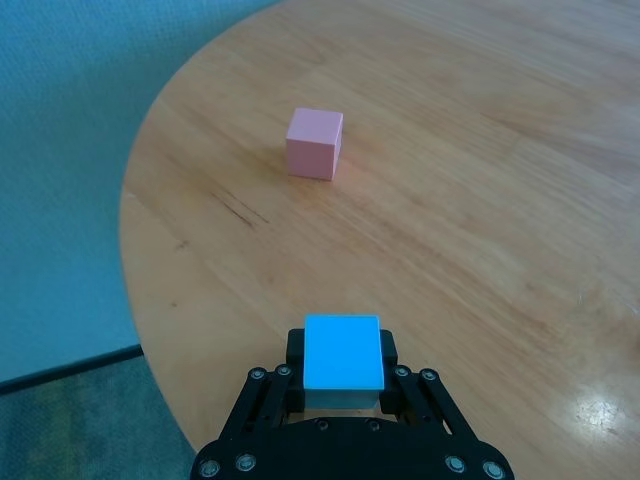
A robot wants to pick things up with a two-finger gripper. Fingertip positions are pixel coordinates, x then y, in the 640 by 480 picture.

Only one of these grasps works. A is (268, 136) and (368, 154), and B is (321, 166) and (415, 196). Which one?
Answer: A

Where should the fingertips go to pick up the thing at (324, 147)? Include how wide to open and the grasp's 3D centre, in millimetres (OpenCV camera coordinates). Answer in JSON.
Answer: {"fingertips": [[275, 148], [354, 160]], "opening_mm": 53, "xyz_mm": [0, -58, 255]}

